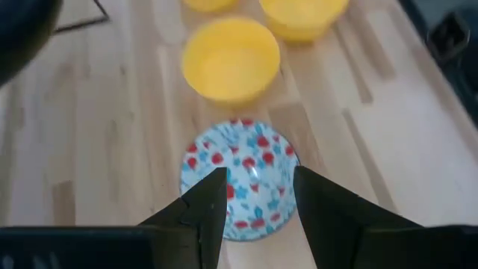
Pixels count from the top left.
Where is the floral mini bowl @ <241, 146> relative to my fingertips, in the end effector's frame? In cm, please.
Left by 1.0 cm, down by 4.0 cm, forward by 13.8 cm

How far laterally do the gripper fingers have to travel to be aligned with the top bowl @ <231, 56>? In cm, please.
Left by 2.3 cm

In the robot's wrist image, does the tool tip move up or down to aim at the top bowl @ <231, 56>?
Up

